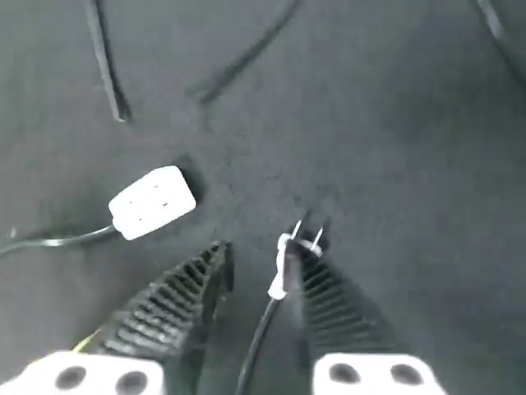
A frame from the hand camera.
Operator: Would you mind estimating how wide the socket is?
Robot: 1.3 inches
Operator: For this image, determine the depth of the socket.
Robot: 9.2 inches
